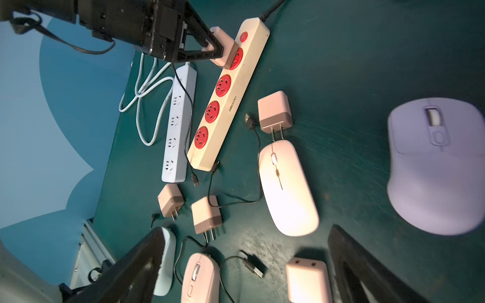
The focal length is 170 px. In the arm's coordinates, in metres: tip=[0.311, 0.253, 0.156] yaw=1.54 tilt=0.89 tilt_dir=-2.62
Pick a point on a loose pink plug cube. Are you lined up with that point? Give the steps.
Loose pink plug cube: pixel (274, 111)
Where the gripper would land if lowered vertically: (302, 217)
Error right in the picture ~ -0.023 m
Error up in the picture ~ 0.124 m
Picture right, in the arm's axes = (cos(yaw), sin(yaw)) = (cos(1.54), sin(1.54)) = (0.031, 1.000)
Picture up, in the arm's axes = (-sin(yaw), cos(yaw)) = (-1.000, 0.031)
Move = error right * picture right + error up * picture up = -0.023 * (0.031, 1.000) + 0.124 * (-1.000, 0.031) = (-0.125, -0.019) m
Goal = tip + move = (0.311, 0.253) + (-0.125, -0.019) = (0.186, 0.234) m
Length of the move = sqrt((-0.125)**2 + (-0.019)**2) = 0.126 m
Lined up (within 0.02 m)? 0.126 >= 0.02, so no
